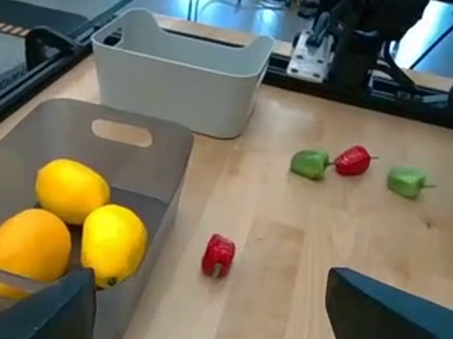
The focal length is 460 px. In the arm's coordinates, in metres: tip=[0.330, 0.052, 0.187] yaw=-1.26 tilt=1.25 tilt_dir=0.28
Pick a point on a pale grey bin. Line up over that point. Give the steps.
Pale grey bin: pixel (173, 77)
Going straight down, the gripper lands: below the image
Gap right in the image ~ -0.001 m
Gap up in the image ~ 0.399 m
Image right, in the arm's axes = (cos(yaw), sin(yaw)) = (cos(-1.26), sin(-1.26)) = (0.306, -0.952)
Image up, in the arm's axes = (-sin(yaw), cos(yaw)) = (0.952, 0.306)
Move = gap right * image right + gap up * image up = -0.001 * (0.306, -0.952) + 0.399 * (0.952, 0.306) = (0.380, 0.123) m
Goal = tip + move = (0.330, 0.052) + (0.380, 0.123) = (0.710, 0.175) m
Distance to move = sqrt(0.380**2 + 0.123**2) = 0.399 m
Lined up to begin with (within 0.02 m)? 0.399 >= 0.02, so no
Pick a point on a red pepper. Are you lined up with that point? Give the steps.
Red pepper: pixel (219, 248)
Going straight down, the gripper lands: below the image
Gap right in the image ~ 0.041 m
Gap up in the image ~ 0.192 m
Image right, in the arm's axes = (cos(yaw), sin(yaw)) = (cos(-1.26), sin(-1.26)) = (0.306, -0.952)
Image up, in the arm's axes = (-sin(yaw), cos(yaw)) = (0.952, 0.306)
Move = gap right * image right + gap up * image up = 0.041 * (0.306, -0.952) + 0.192 * (0.952, 0.306) = (0.195, 0.020) m
Goal = tip + move = (0.330, 0.052) + (0.195, 0.020) = (0.525, 0.072) m
Distance to move = sqrt(0.195**2 + 0.020**2) = 0.196 m
Lined up (within 0.02 m)? 0.196 >= 0.02, so no
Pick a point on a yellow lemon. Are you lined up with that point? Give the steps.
Yellow lemon: pixel (70, 185)
Going straight down, the gripper lands: below the image
Gap right in the image ~ -0.080 m
Gap up in the image ~ 0.225 m
Image right, in the arm's axes = (cos(yaw), sin(yaw)) = (cos(-1.26), sin(-1.26)) = (0.306, -0.952)
Image up, in the arm's axes = (-sin(yaw), cos(yaw)) = (0.952, 0.306)
Move = gap right * image right + gap up * image up = -0.080 * (0.306, -0.952) + 0.225 * (0.952, 0.306) = (0.190, 0.145) m
Goal = tip + move = (0.330, 0.052) + (0.190, 0.145) = (0.520, 0.197) m
Distance to move = sqrt(0.190**2 + 0.145**2) = 0.239 m
Lined up (within 0.02 m)? 0.239 >= 0.02, so no
